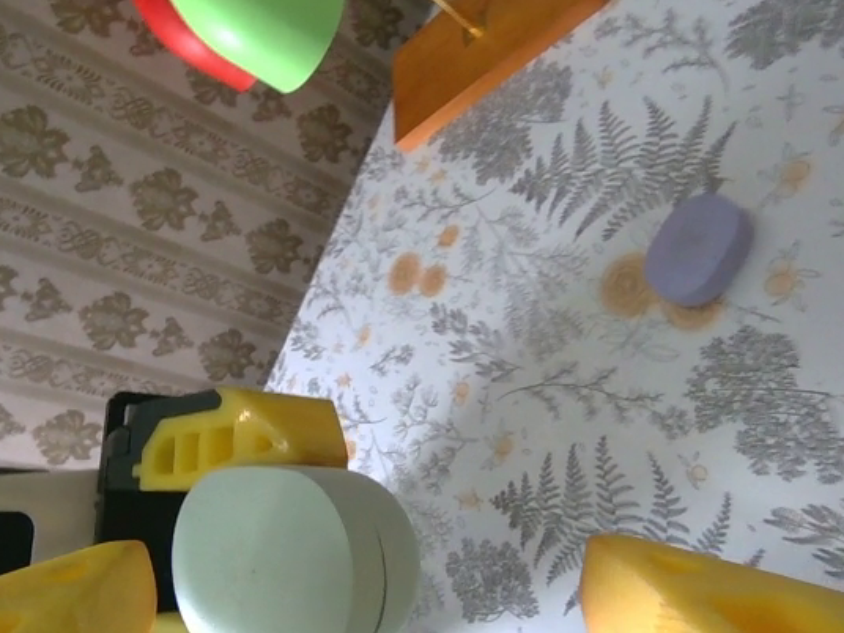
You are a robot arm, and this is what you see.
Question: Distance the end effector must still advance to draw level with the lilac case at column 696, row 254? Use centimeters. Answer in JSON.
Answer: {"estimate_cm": 23.3}

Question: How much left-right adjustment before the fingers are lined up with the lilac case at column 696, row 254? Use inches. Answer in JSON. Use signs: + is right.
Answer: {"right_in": 6.9}

